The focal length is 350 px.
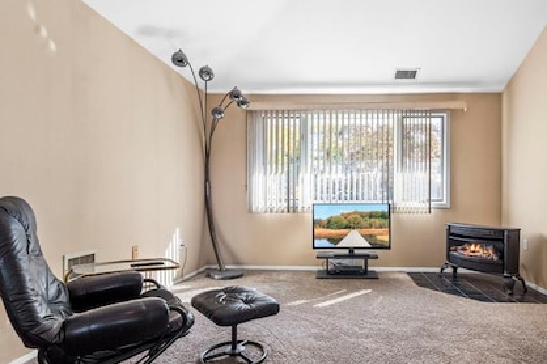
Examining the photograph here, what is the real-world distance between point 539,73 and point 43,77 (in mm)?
4363

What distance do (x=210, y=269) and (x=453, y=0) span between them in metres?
4.15

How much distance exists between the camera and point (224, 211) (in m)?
4.95

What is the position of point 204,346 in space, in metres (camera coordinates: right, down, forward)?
(-0.44, 1.11, 2.44)

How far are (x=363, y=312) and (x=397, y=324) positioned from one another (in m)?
0.38

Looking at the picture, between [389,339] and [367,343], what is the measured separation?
0.58 ft

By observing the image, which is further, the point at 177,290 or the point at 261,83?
the point at 261,83

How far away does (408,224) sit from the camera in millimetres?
4440

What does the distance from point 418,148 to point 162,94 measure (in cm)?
312

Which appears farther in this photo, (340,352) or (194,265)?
(194,265)

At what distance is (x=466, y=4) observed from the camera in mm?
3156

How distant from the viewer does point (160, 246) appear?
3.91 m

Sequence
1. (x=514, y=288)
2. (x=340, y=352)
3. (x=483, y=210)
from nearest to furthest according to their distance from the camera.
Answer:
(x=340, y=352) < (x=514, y=288) < (x=483, y=210)

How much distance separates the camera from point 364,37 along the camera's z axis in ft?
12.1

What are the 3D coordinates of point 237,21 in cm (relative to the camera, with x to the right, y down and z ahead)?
(-31, -153, 356)

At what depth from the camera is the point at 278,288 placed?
3.81 meters

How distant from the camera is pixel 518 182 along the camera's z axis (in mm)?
3777

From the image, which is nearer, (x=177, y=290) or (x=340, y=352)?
(x=340, y=352)

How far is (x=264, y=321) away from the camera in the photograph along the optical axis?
9.31ft

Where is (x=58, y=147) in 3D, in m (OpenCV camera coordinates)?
(-1.42, -0.23, 2.69)

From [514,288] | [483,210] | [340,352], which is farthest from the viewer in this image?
[483,210]

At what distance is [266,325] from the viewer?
2745 millimetres

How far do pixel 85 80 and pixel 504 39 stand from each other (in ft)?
13.0
